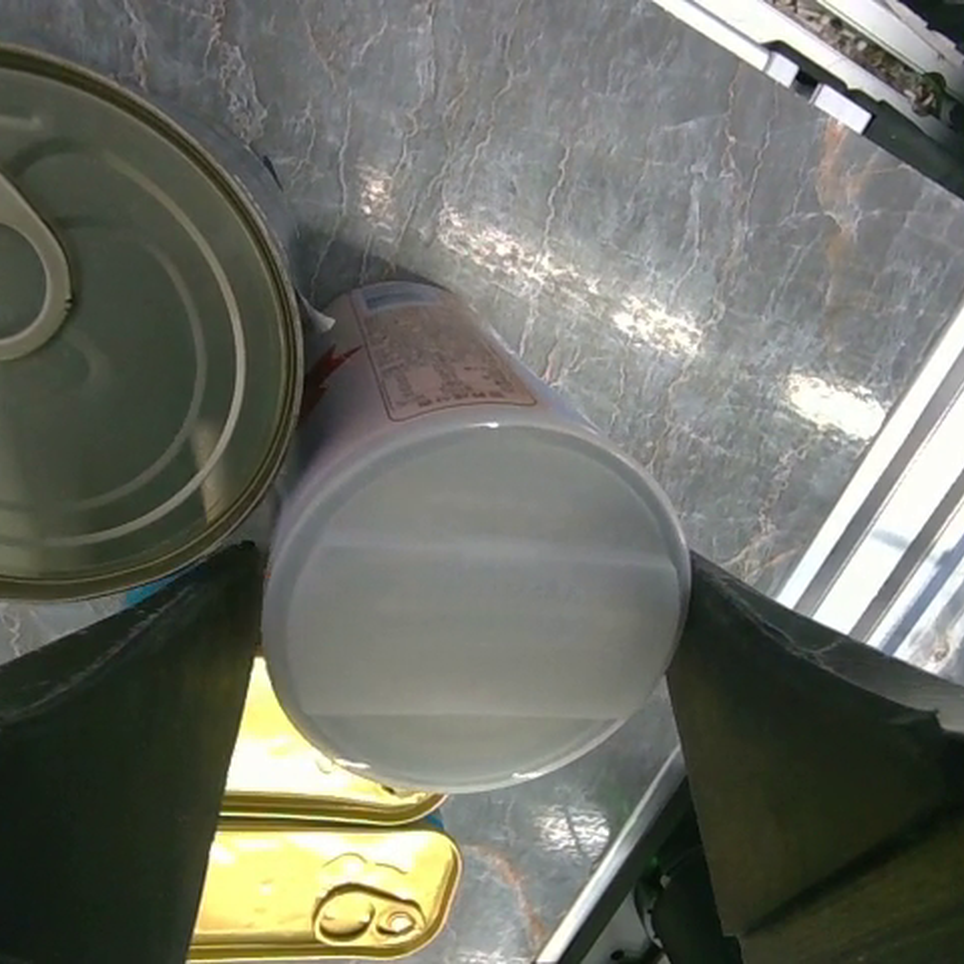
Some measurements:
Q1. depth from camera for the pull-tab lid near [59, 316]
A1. Its depth is about 103 millimeters.

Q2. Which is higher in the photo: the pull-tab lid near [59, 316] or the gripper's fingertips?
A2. In the photo, the pull-tab lid near [59, 316] appears higher than the gripper's fingertips.

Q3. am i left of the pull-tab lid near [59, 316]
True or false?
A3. false

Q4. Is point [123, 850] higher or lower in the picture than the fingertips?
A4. In the picture, point [123, 850] appears lower than the fingertips.

